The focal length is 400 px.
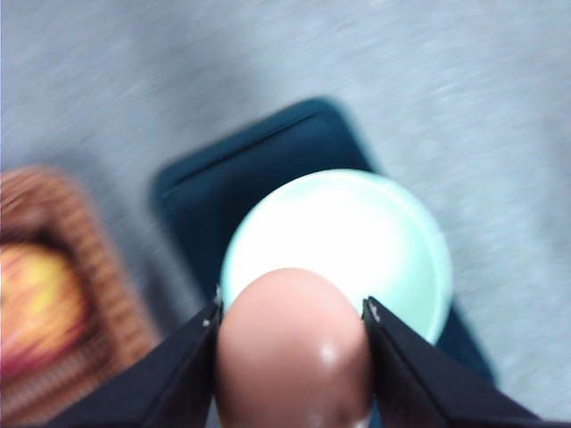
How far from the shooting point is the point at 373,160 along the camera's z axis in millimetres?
333

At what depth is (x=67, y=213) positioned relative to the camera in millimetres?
234

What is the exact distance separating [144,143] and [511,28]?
33.9 centimetres

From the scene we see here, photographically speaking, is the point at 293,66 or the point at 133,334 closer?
the point at 133,334

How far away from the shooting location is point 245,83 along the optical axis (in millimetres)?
332

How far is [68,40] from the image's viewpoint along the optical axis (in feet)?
1.05

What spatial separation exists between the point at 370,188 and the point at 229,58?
16.7cm

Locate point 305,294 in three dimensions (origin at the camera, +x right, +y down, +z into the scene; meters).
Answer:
(0.002, 0.021, 0.103)

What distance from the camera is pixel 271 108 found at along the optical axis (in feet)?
1.08

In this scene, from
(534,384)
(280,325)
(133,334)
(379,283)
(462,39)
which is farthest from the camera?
(462,39)

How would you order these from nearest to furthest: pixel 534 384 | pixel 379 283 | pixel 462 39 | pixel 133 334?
pixel 133 334 → pixel 379 283 → pixel 534 384 → pixel 462 39

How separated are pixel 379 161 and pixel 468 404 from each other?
0.896 ft

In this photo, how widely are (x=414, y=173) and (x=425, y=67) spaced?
0.10m

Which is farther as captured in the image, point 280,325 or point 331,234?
point 331,234

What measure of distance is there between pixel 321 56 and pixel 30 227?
9.85 inches

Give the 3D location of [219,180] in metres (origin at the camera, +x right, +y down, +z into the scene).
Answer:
(-0.060, -0.025, 0.311)

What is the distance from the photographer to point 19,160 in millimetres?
298

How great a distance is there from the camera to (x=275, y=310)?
10.0cm

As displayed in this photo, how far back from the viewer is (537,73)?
36.6 cm

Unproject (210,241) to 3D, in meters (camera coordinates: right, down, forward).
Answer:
(-0.065, 0.021, 0.301)

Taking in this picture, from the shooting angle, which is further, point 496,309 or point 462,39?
point 462,39

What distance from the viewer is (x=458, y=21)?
0.37 meters

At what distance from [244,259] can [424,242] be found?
4.57 inches
